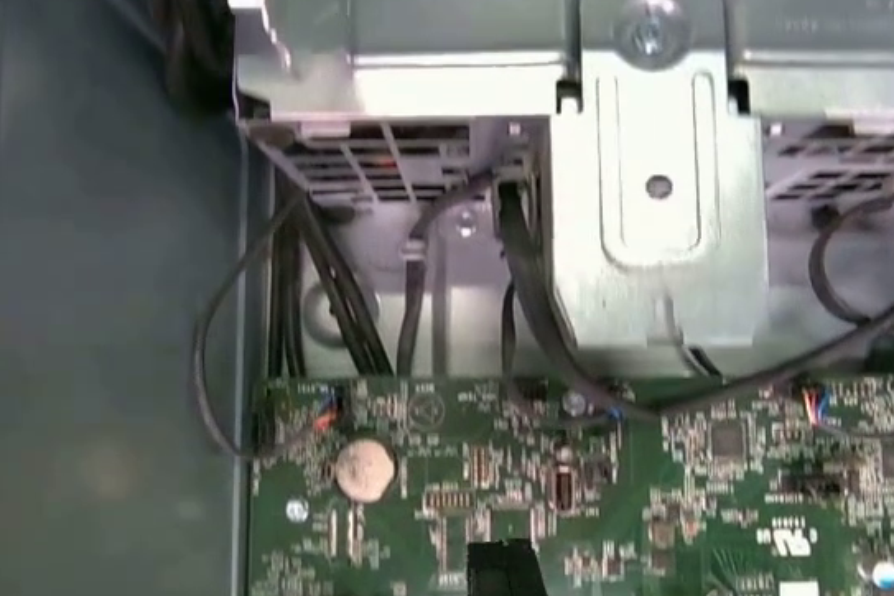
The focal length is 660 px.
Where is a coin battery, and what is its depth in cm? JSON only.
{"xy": [364, 466], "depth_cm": 21.6}
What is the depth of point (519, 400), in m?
0.222
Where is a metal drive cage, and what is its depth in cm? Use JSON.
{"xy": [652, 144], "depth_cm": 14.8}
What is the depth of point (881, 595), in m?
0.216
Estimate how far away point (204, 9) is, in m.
0.142
